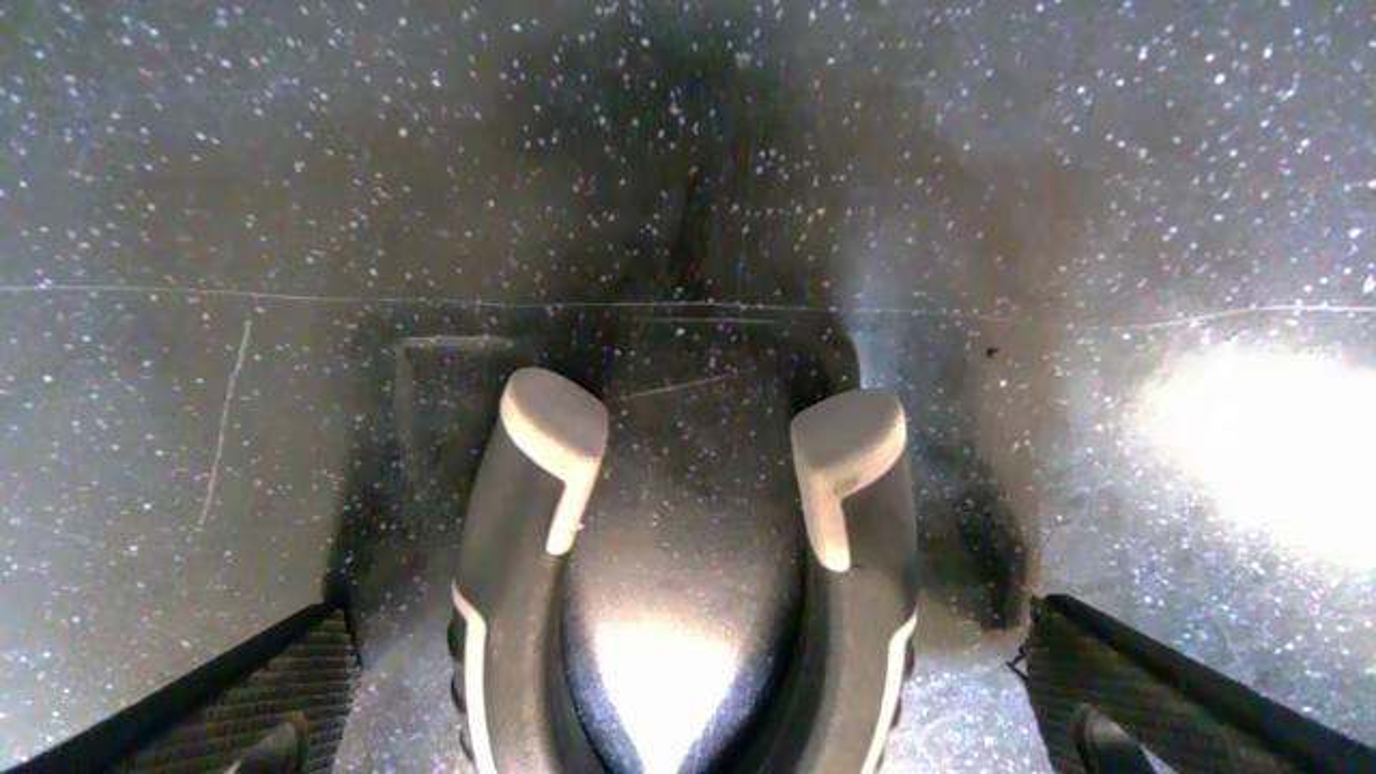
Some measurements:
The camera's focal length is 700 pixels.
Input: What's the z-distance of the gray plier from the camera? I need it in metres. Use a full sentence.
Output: The gray plier is at a depth of 0.085 metres.
